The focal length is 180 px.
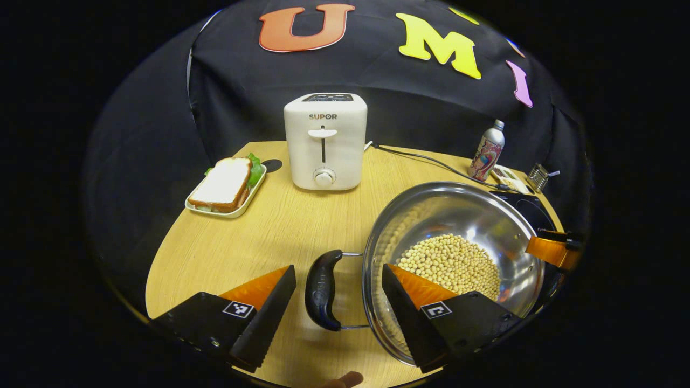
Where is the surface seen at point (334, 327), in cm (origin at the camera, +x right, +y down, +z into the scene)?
(-0.8, 10.8, 9.1)

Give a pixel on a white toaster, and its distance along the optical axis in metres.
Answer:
(325, 143), 0.217 metres

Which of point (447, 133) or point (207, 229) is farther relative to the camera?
point (447, 133)

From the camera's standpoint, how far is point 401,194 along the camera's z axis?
0.17 m

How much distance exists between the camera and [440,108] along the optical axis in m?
0.44

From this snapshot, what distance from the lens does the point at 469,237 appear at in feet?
0.67

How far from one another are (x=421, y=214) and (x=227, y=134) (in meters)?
0.61

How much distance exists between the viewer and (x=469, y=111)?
1.420ft

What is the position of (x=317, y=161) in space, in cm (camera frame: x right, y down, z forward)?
(-3.8, -5.8, 23.7)

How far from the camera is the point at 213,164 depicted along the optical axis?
495 millimetres

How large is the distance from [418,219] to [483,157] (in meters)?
0.30

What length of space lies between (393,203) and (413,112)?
0.47 m

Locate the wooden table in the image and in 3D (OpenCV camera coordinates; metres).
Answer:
[269,231], at (-0.102, 0.054, 0.215)

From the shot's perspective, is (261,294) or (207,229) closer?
(261,294)

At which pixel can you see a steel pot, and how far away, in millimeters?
(484, 215), 192 millimeters

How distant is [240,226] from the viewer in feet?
0.70

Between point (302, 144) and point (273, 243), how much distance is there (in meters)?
0.15

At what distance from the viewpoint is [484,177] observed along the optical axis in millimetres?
328

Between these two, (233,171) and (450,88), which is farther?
(450,88)

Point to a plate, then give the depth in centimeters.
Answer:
(235, 213), 21.5 centimeters

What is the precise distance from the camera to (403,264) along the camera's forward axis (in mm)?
181
